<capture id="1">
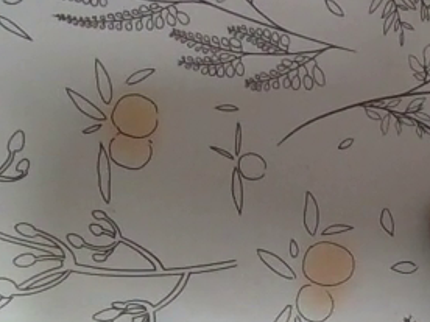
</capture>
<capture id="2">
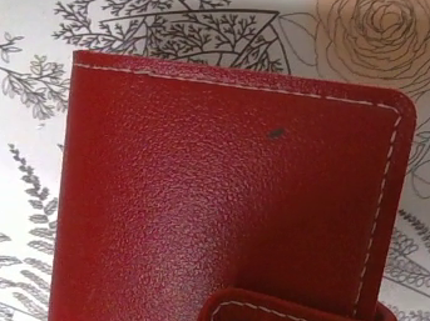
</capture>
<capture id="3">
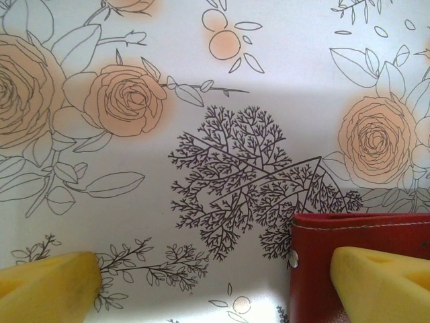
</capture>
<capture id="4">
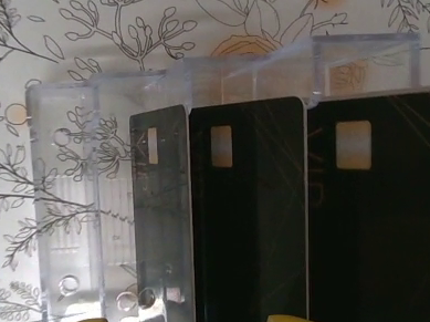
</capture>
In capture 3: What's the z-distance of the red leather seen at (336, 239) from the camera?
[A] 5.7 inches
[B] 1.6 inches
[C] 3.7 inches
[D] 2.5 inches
C
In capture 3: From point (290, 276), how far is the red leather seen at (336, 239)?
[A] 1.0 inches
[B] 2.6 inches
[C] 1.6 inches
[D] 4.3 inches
A
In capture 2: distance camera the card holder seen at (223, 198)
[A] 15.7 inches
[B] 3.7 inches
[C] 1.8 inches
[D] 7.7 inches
B
